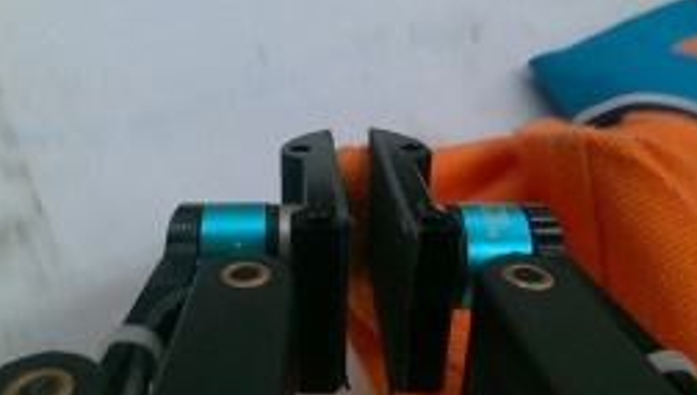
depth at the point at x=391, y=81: 20.8 centimetres
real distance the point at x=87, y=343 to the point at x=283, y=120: 8.6 centimetres
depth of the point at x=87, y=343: 12.3 centimetres
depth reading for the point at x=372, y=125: 19.1 centimetres
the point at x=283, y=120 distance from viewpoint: 17.9 centimetres
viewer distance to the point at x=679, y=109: 19.3 centimetres
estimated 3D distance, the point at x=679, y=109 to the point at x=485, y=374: 15.2 centimetres
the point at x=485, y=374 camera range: 7.7 centimetres
